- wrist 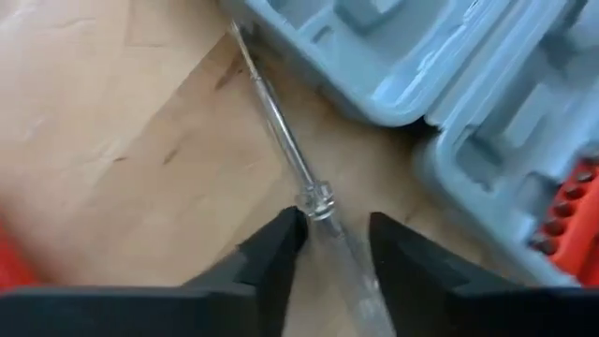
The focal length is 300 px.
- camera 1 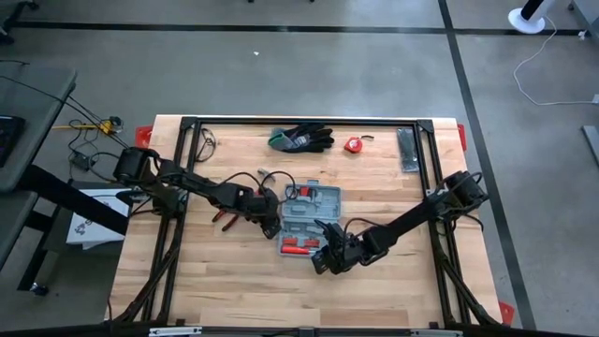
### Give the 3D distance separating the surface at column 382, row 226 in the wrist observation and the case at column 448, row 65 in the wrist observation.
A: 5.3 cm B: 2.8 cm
A

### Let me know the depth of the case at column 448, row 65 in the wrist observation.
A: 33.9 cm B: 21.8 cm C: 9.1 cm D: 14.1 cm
C

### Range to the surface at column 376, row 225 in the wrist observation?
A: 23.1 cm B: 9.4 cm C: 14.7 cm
B

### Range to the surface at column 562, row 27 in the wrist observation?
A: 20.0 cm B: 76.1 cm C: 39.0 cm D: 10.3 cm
D

